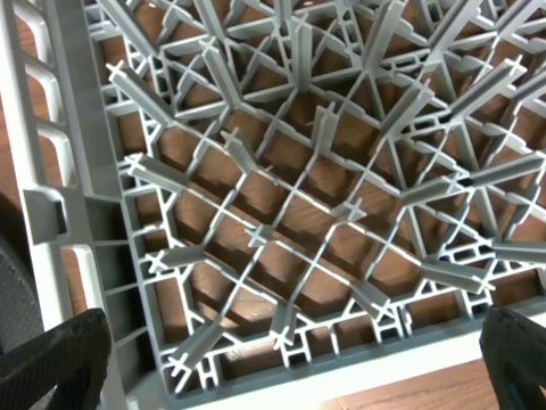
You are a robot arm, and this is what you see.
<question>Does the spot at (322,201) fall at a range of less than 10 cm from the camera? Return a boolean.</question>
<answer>false</answer>
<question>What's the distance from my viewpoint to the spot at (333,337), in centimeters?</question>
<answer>Roughly 25.9 cm from the viewpoint.</answer>
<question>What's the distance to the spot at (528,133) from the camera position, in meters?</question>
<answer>Roughly 0.272 m.</answer>
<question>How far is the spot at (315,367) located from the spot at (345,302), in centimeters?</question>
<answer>~5.1 cm</answer>
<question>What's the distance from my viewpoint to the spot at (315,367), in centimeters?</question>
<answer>About 25.4 cm.</answer>
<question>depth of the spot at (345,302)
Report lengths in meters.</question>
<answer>0.274 m from the camera.</answer>
